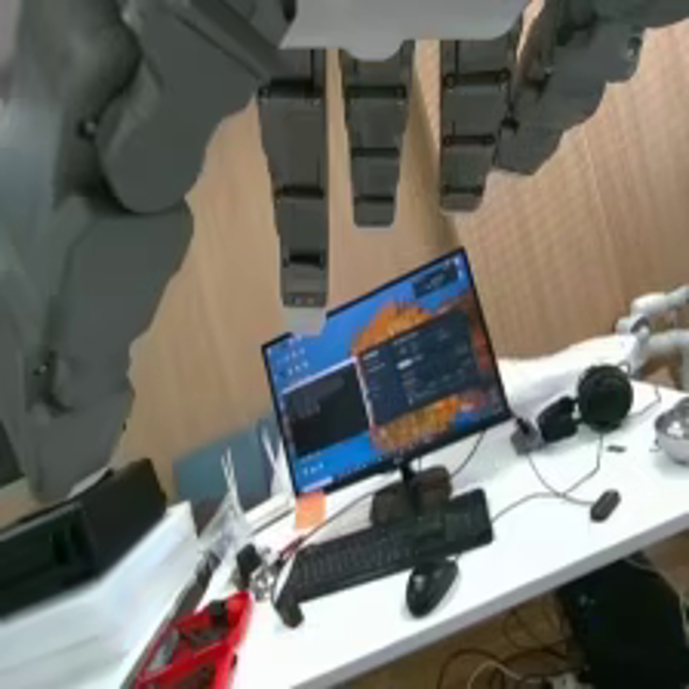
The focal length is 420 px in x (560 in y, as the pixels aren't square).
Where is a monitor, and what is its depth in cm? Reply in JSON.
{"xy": [395, 373], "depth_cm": 103.3}
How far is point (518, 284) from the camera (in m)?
2.513
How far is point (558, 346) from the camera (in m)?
2.510
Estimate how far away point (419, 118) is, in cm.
266.6
